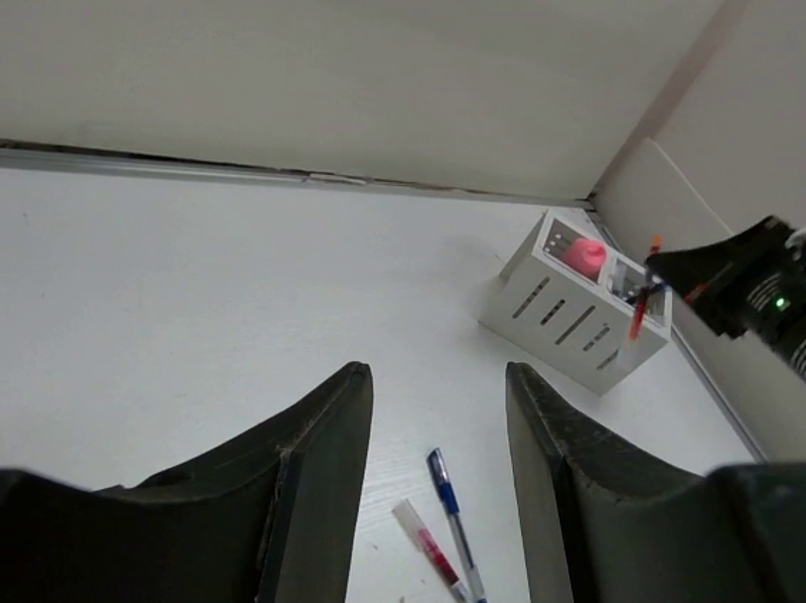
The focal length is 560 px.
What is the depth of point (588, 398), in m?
0.697
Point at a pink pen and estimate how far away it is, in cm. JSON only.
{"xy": [406, 515], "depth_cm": 49.2}
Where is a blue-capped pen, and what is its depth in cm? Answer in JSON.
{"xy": [435, 460], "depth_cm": 53.6}
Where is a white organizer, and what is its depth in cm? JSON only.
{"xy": [567, 317], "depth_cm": 64.3}
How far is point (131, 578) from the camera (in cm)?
4.6
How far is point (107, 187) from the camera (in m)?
0.572
